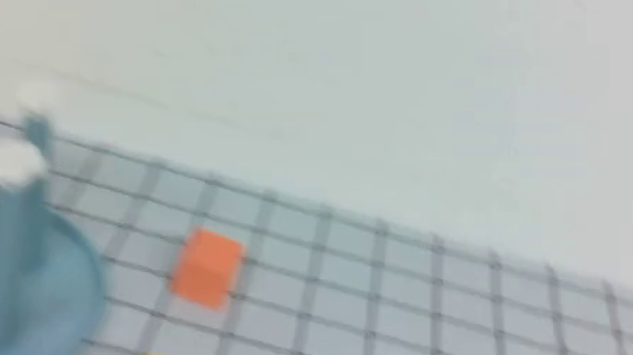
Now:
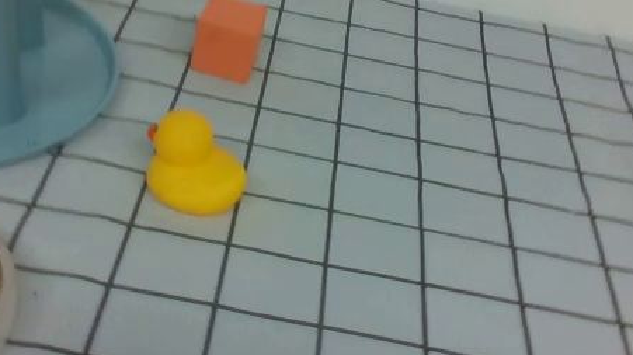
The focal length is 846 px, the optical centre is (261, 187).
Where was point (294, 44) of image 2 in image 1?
[266, 267]
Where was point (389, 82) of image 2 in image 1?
[346, 309]
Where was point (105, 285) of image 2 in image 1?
out of view
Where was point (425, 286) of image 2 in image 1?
out of view
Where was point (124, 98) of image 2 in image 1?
[106, 322]
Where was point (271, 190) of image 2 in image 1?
out of view
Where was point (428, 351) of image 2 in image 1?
out of view
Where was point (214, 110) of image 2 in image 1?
[184, 336]
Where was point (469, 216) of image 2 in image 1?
out of view
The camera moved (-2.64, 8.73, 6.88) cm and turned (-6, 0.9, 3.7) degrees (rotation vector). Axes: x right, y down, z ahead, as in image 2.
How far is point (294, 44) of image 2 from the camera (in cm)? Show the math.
Match in image 1: (266, 267)
Lens distortion: small
Corrected for the turn = (266, 267) rotated by (6, -0.9, -3.7) degrees = (255, 178)
Disparity in y = 178 - 44 = 134 px
Pixels from centre = 178 - 187 = -9 px
Depth = (focal length * move down - pixels from centre * move ahead) / disparity = (846 * 8.73 - (-9) * 6.88) / 134 = (7385.58 - (-61.92)) / 134 = 7447.5 / 134 = 55.6 cm
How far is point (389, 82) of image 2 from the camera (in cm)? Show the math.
Match in image 1: (346, 309)
Lens distortion: small
Corrected for the turn = (346, 309) rotated by (6, -0.9, -3.7) degrees = (337, 214)
Disparity in y = 214 - 82 = 132 px
Pixels from centre = 214 - 187 = 27 px
Depth = (focal length * move down - pixels from centre * move ahead) / disparity = (846 * 8.73 - 27 * 6.88) / 132 = (7385.58 - 185.76) / 132 = 7199.82 / 132 = 54.5 cm
